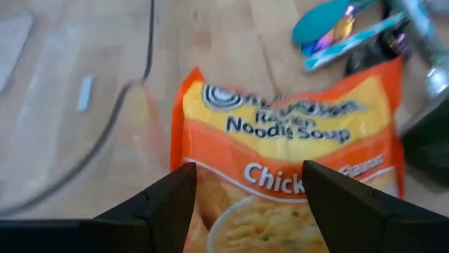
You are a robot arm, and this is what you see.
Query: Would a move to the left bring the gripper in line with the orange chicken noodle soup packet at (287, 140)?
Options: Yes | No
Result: No
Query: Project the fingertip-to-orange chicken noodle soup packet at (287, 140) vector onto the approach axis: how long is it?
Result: 0.7 cm.
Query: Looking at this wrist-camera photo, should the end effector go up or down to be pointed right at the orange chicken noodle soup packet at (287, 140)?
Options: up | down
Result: up
